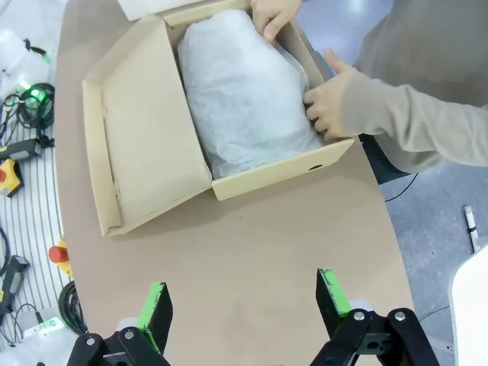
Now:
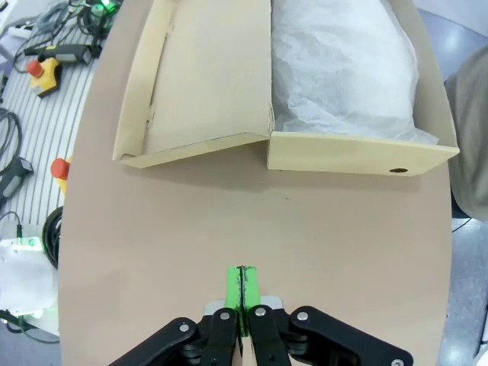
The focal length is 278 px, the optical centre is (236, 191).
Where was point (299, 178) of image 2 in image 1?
[246, 197]
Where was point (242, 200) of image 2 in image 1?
[210, 229]
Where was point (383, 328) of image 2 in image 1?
[352, 283]
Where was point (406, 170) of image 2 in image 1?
[321, 165]
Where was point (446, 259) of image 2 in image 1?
[382, 215]
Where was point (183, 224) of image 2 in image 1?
[173, 263]
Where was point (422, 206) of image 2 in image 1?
[347, 183]
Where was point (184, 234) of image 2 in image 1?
[177, 270]
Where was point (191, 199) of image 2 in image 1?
[172, 242]
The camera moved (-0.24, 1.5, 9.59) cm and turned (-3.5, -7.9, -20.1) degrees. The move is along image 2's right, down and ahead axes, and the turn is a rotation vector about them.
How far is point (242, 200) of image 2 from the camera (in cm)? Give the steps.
Same point in image 1: (210, 229)
Lens distortion: small
Without the rotation = (210, 229) rotated by (3.5, 7.9, 20.1) degrees = (239, 207)
Parallax in y = 207 - 200 = 7 px, too small to triangulate
Depth by eye: about 34.2 cm
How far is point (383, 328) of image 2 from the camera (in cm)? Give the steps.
Same point in image 1: (352, 283)
Lens distortion: too large to triangulate
Depth by eye: about 27.5 cm
